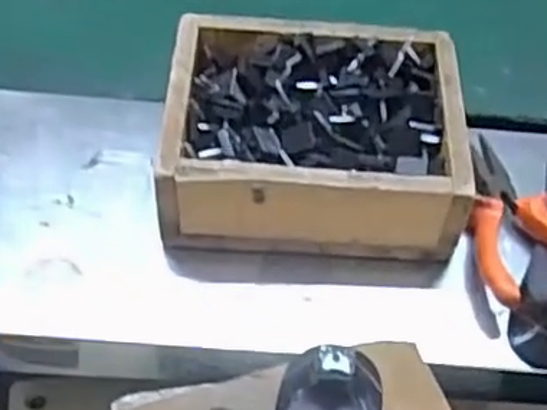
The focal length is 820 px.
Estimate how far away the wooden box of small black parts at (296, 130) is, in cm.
52.8
